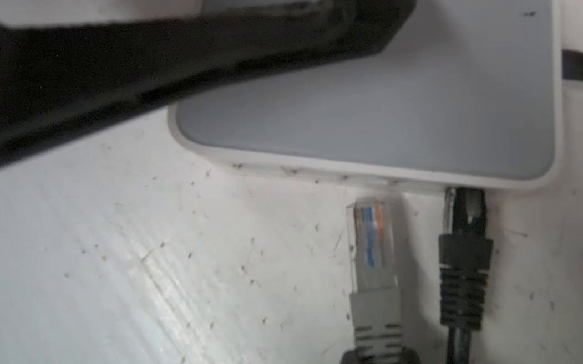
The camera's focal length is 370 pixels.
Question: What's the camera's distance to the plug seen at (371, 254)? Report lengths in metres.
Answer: It's about 0.092 metres away.

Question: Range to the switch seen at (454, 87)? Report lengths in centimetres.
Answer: Maybe 9.1 centimetres.

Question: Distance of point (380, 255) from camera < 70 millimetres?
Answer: No

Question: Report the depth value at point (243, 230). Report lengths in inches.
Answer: Depth: 4.6 inches.

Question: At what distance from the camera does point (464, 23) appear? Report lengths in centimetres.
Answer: Looks like 9.4 centimetres.

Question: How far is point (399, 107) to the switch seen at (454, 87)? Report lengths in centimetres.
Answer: They're about 1.6 centimetres apart.

